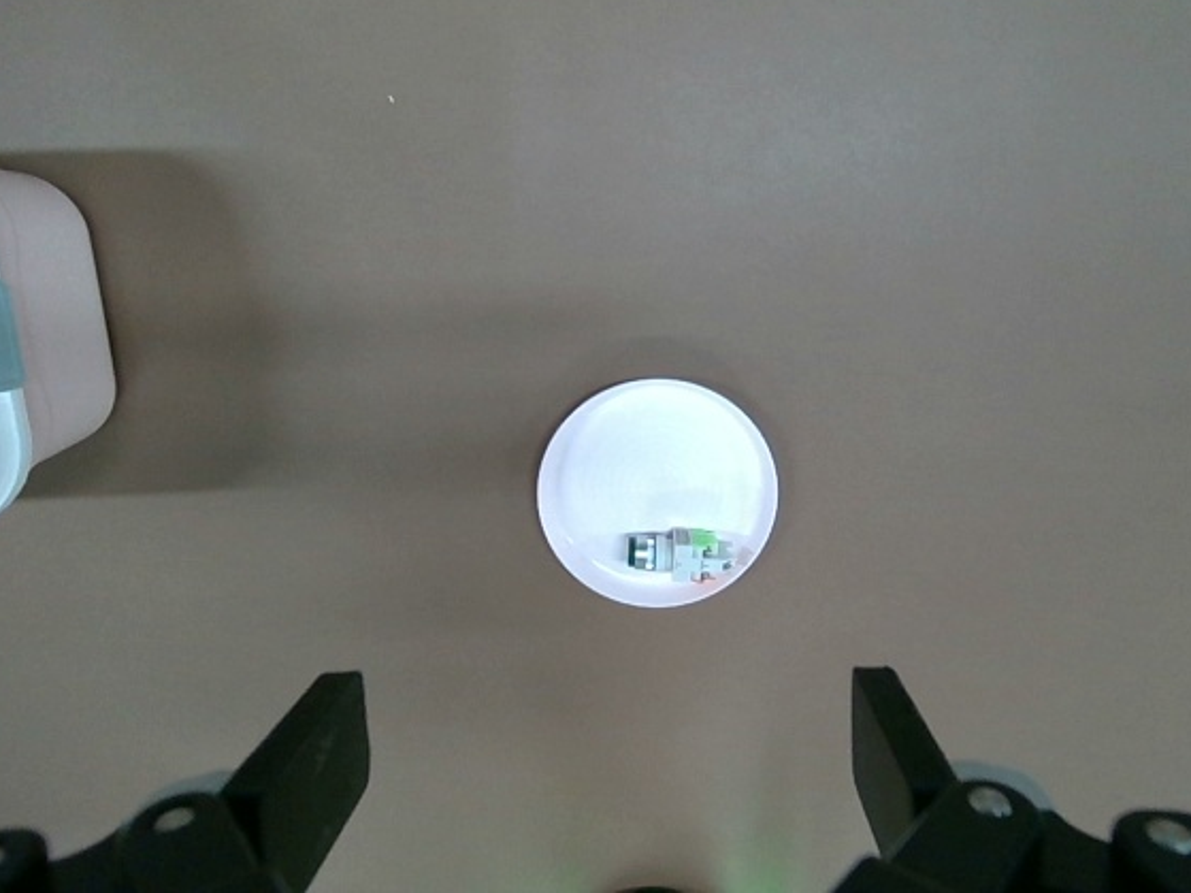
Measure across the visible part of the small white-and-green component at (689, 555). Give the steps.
Real span ≈ 8.3 cm
Edge pixels: (627, 555), (733, 555)
Span in pixels = 733 - 627 = 106 px
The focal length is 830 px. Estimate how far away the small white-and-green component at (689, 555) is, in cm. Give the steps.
Depth = focal length · real span / span in pixels = 830 · 8.3 / 106 = 65.0 cm
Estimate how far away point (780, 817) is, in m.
0.713
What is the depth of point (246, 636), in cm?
66.8
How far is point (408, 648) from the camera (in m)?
0.674
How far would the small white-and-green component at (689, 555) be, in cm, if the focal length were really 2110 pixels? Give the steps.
Depth = focal length · real span / span in pixels = 2110 · 8.3 / 106 = 165.2 cm
